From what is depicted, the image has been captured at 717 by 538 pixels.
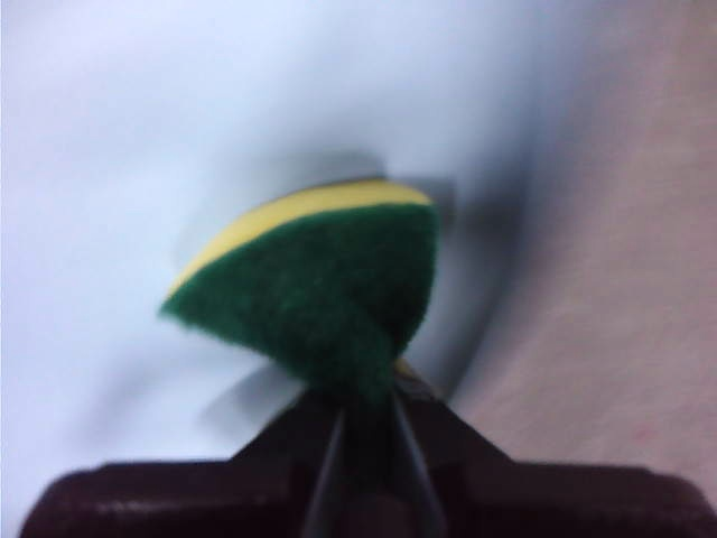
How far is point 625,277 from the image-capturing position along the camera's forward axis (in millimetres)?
315

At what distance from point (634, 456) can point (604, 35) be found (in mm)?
262

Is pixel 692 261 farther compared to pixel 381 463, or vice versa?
pixel 692 261

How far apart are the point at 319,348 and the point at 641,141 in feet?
0.94

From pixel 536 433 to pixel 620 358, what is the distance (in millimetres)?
72

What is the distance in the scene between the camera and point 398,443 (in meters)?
0.10

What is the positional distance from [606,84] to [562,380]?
18.6 cm

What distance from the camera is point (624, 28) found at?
1.064 ft

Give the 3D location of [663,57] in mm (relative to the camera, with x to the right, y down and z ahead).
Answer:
(194, -138, 332)

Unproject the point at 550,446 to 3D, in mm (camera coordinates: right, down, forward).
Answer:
(106, 104, 294)

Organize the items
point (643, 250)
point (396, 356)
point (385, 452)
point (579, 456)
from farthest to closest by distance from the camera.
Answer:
point (643, 250)
point (579, 456)
point (396, 356)
point (385, 452)

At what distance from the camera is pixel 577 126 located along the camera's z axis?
1.022ft

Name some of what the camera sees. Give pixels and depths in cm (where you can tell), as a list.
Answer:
- plate (134, 146)
- cloth (318, 291): 16.2 cm

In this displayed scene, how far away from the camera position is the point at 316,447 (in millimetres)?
84

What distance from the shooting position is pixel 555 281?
0.30 metres

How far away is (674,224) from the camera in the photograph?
32.8 cm

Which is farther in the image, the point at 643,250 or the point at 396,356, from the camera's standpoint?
the point at 643,250

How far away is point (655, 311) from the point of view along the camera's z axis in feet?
1.05
